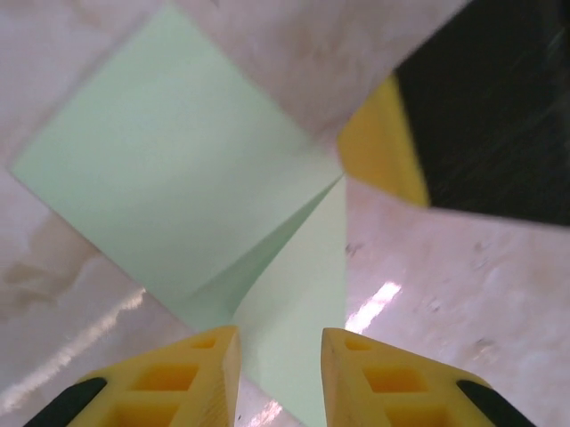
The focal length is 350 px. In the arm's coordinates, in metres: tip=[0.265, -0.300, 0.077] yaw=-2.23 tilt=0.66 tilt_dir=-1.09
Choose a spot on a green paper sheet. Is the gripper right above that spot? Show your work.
Green paper sheet: at (171, 162)
Where the gripper would land: (235, 311)
Offset right in the image ≈ -0.031 m
Offset up in the image ≈ 0.066 m
Image right, in the arm's axes = (cos(yaw), sin(yaw)) = (cos(-2.23), sin(-2.23)) = (-0.612, -0.790)
Image up, in the arm's axes = (-sin(yaw), cos(yaw)) = (0.790, -0.612)
Move = offset right × image right + offset up × image up = -0.031 × (-0.612, -0.790) + 0.066 × (0.790, -0.612) = (0.071, -0.016) m
Goal = tip + move = (0.265, -0.300) + (0.071, -0.016) = (0.336, -0.316) m
Distance to move = √(0.071² + (-0.016)²) = 0.073 m
Lined up (within 0.02 m)? 0.073 ≥ 0.02, so no
